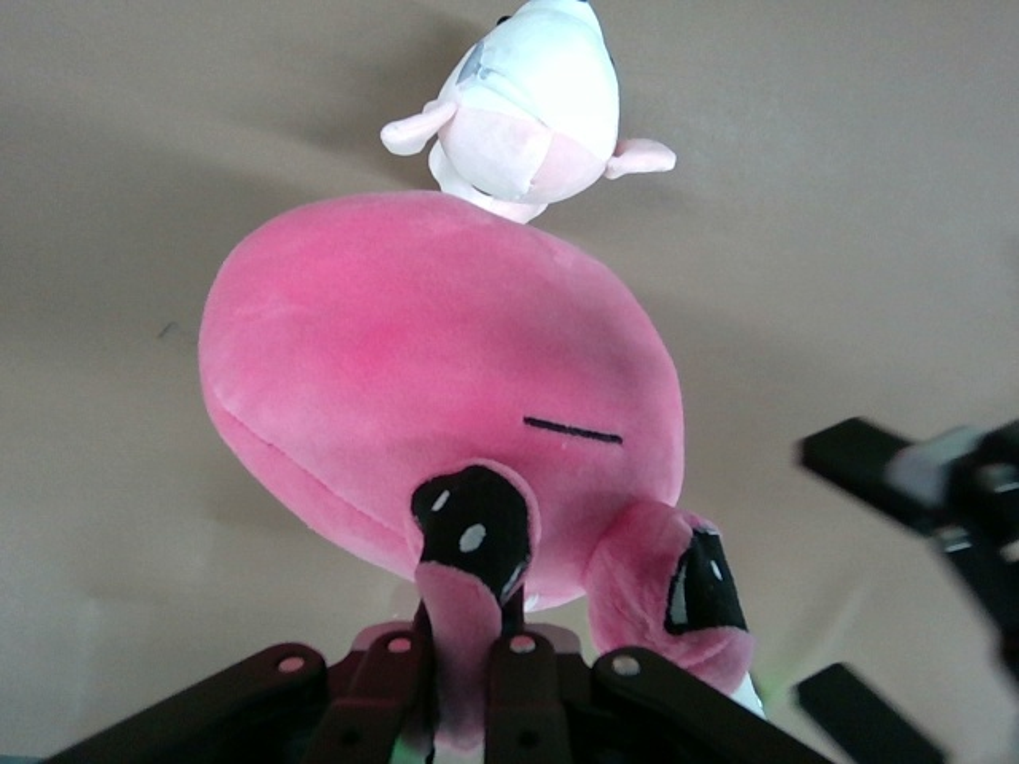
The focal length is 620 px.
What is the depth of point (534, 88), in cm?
31.0
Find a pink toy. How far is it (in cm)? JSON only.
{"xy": [451, 390], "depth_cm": 17.5}
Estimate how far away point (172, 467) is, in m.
0.535
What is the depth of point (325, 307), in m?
0.184
